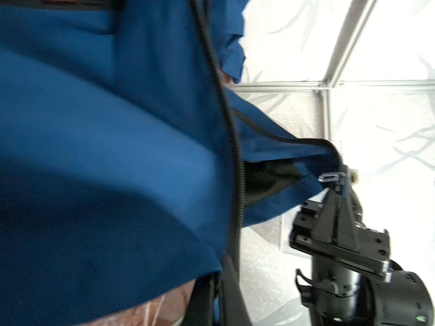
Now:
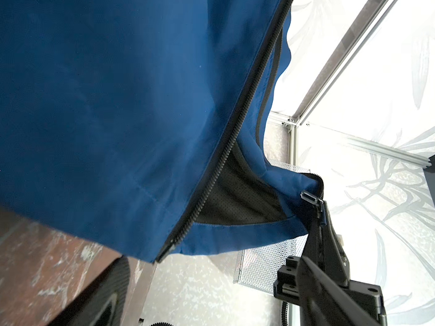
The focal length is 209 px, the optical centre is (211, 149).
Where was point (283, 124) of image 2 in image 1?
[314, 91]
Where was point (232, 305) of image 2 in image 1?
[282, 267]
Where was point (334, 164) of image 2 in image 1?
[379, 119]
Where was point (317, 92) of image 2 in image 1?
[342, 53]
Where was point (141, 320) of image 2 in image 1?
hidden
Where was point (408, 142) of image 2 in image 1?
out of view
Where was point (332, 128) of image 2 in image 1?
[373, 80]
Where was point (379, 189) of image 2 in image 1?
out of view
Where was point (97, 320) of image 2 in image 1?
on the gripper
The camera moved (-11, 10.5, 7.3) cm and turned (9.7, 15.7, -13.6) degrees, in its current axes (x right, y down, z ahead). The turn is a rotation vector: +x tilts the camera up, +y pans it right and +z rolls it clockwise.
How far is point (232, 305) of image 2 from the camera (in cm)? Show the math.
Match in image 1: (282, 267)
Lens distortion: small, but non-square pixels can throw off triangulation
Estimated depth ≈ 56.2 cm
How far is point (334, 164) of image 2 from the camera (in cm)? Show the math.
Match in image 1: (379, 119)
Lens distortion: small
Without the rotation = (379, 119) rotated by (-9.7, -15.7, 13.6) degrees = (299, 184)
Disparity in x = 299 - 334 = -35 px
Pixels from centre = 299 - 211 = 88 px
Depth = (focal length · move right - pixels from centre · move ahead) / disparity = (209 · (-11) - 88 · 7.3) / (-35) = (-2299 - 642.4) / (-35) = -2941.4 / (-35) = 84.0 cm
